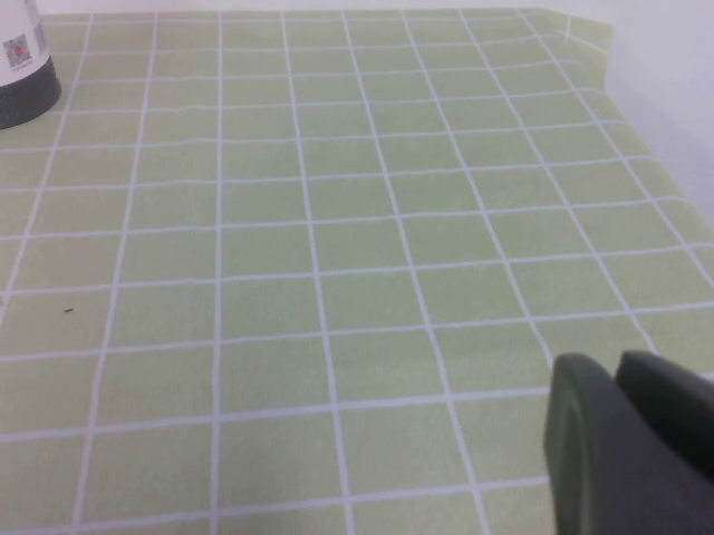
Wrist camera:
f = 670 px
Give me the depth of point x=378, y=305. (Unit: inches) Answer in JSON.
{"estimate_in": 13.3}

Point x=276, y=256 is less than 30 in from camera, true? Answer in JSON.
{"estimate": true}

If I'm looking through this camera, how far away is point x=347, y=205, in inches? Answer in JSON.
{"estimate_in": 15.4}

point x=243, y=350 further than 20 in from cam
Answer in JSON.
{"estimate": false}

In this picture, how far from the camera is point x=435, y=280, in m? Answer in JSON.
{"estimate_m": 0.352}

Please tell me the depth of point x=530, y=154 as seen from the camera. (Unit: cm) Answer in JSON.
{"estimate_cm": 43.6}

